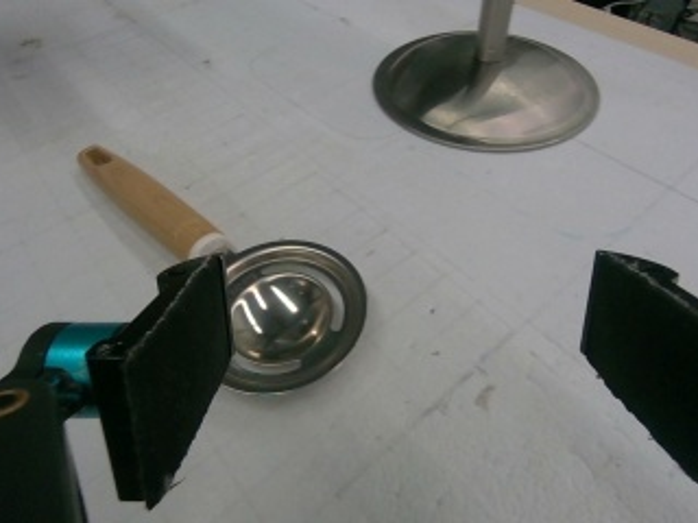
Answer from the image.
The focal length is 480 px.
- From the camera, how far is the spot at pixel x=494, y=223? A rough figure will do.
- approx. 23 cm
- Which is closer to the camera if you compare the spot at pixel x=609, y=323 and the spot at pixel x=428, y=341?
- the spot at pixel x=609, y=323
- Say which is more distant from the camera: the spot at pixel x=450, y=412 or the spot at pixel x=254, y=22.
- the spot at pixel x=254, y=22
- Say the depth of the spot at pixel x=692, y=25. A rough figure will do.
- approx. 158 cm
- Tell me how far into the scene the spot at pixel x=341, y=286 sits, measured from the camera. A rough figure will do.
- approx. 20 cm
